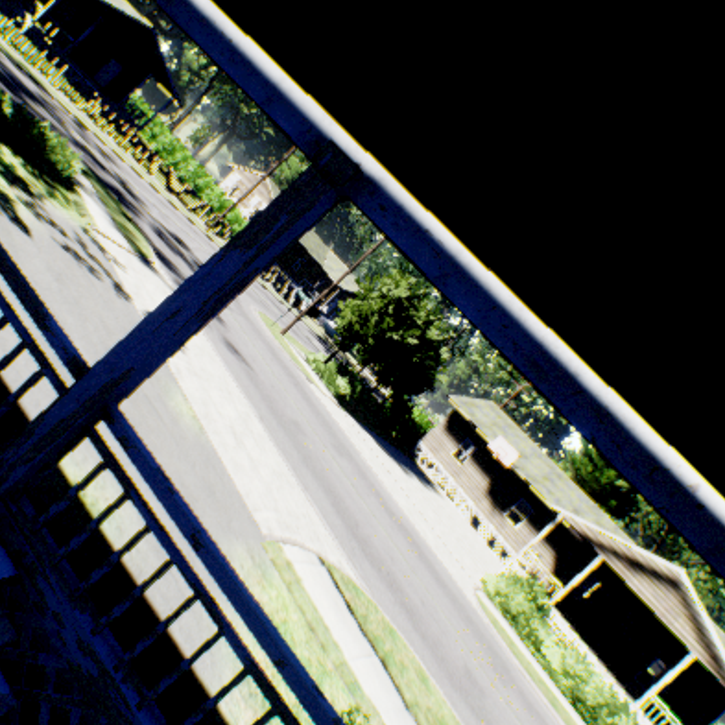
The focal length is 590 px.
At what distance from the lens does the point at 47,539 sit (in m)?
4.12

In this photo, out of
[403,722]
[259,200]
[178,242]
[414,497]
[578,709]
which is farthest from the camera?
[259,200]

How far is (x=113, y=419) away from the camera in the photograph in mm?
3929

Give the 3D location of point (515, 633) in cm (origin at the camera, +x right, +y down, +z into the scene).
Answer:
(549, 968, 2251)

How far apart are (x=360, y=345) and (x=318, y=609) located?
23755 millimetres

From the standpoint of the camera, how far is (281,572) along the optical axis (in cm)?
956

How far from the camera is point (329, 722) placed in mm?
3489

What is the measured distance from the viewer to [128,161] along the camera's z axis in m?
30.9

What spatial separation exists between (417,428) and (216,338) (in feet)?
83.2

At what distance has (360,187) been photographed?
387cm

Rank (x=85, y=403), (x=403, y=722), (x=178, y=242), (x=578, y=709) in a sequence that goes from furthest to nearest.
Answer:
(x=178, y=242), (x=578, y=709), (x=403, y=722), (x=85, y=403)

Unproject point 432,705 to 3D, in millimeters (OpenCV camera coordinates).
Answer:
(1166, 5779, 10652)

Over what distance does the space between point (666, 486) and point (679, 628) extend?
96.5ft

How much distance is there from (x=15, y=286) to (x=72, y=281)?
25.6ft

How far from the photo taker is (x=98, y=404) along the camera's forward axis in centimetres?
388

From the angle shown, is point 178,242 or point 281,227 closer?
point 281,227

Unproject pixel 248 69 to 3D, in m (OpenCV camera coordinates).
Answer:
(-0.84, -2.15, 4.12)

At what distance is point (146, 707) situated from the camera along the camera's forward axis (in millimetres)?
3845

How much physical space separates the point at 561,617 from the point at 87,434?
104 ft

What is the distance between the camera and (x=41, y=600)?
12.6ft

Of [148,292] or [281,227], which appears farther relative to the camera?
[148,292]

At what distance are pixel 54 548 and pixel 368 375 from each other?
6096 cm

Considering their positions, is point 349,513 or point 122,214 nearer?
point 349,513
